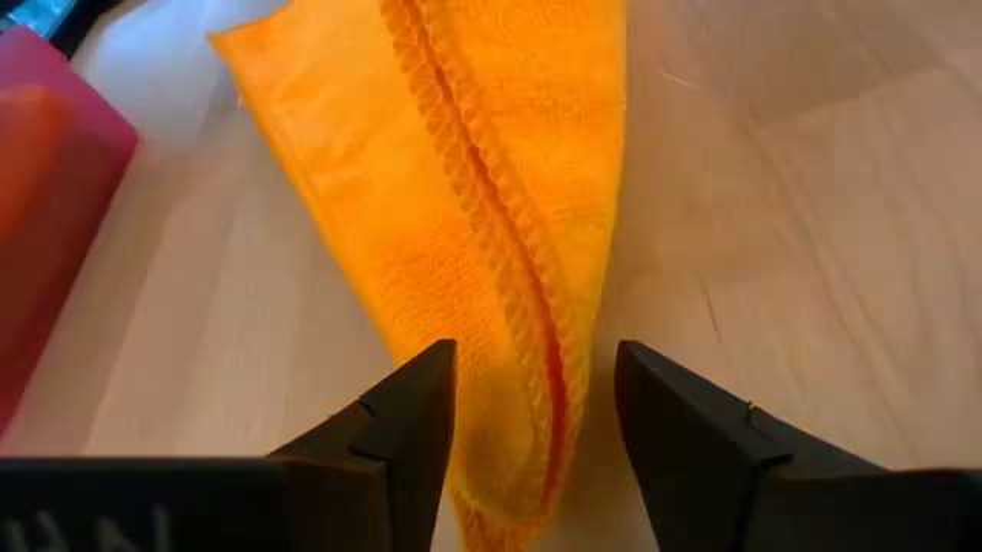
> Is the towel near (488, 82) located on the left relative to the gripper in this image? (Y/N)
Y
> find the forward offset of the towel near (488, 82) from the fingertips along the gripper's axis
5.3 cm
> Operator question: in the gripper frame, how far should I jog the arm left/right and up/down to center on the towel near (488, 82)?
1.2 cm left, 6.0 cm up
